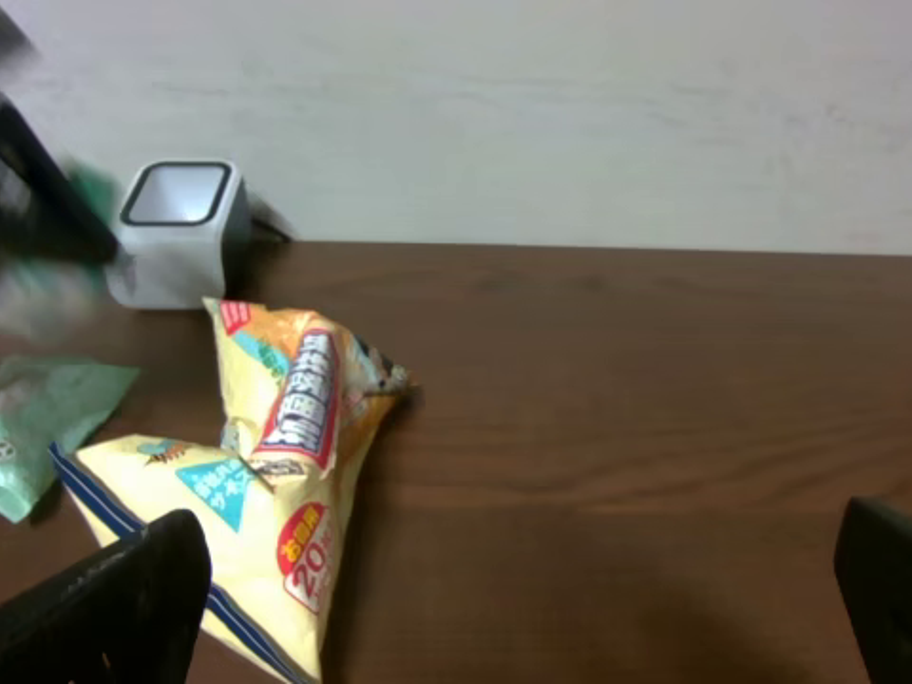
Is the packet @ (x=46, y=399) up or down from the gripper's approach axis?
down
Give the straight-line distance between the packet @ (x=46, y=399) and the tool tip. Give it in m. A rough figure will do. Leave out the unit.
0.34
